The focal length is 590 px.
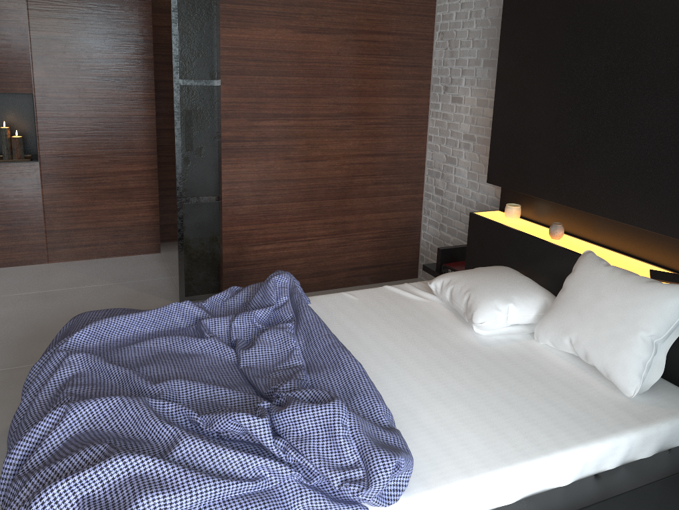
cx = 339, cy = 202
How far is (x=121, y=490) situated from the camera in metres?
1.33

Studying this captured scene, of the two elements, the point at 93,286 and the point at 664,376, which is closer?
the point at 664,376

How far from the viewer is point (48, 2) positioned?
417 cm

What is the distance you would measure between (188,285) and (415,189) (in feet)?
5.74

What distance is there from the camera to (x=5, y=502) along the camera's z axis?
4.73 ft

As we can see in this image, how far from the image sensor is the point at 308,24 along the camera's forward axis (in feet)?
12.2

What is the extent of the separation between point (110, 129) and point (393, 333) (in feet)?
9.93

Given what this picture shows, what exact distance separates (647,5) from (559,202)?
3.17 feet

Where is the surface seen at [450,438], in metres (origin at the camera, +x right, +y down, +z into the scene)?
(0.35, 0.74, 1.84)

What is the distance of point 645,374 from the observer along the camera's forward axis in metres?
2.11

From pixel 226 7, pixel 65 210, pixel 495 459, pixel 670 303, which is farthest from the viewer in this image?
pixel 65 210

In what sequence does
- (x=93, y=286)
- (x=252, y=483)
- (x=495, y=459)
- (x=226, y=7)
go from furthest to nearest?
(x=93, y=286)
(x=226, y=7)
(x=495, y=459)
(x=252, y=483)

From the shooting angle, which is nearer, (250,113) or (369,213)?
(250,113)

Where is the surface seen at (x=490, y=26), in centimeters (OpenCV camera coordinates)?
(92, -107, 357)

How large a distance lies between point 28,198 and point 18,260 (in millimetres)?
491

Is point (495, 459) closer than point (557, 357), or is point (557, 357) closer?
point (495, 459)

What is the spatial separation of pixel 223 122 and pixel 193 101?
22cm

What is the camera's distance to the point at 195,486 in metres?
1.36

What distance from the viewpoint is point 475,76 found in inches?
147

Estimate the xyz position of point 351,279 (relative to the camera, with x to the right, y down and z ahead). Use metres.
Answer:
(0.09, 0.56, 4.27)

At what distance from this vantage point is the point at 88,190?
14.9ft

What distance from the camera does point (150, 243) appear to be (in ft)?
15.9

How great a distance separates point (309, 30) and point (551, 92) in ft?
5.23
